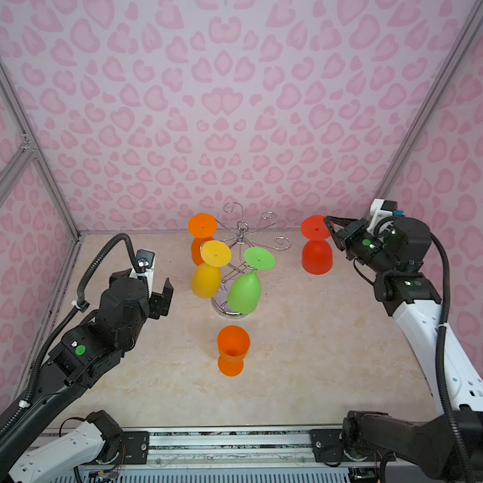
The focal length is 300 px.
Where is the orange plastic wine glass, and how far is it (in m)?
(232, 339), 0.776 m
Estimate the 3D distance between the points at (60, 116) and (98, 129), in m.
0.112
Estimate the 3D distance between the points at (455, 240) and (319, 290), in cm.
39.9
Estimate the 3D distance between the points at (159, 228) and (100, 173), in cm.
32.0
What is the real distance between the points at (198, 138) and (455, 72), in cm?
70.8
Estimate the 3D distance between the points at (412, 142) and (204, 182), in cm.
67.3
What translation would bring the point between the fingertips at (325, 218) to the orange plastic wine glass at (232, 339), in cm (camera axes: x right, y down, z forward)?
-22.2, 30.7, 4.4
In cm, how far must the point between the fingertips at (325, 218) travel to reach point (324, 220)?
0.7
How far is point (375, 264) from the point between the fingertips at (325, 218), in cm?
17.0
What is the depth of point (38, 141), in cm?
95.3
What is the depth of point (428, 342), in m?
0.469
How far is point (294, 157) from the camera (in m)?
1.023
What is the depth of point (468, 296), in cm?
79.1
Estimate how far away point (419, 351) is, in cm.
48.6
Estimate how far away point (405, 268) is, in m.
0.562
